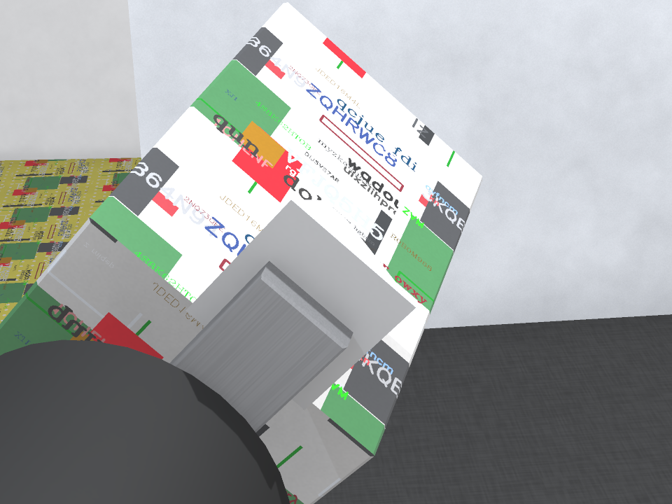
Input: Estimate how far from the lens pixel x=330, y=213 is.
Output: 24.9 cm
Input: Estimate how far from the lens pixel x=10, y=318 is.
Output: 26.8 cm
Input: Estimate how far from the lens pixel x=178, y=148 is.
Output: 27.9 cm
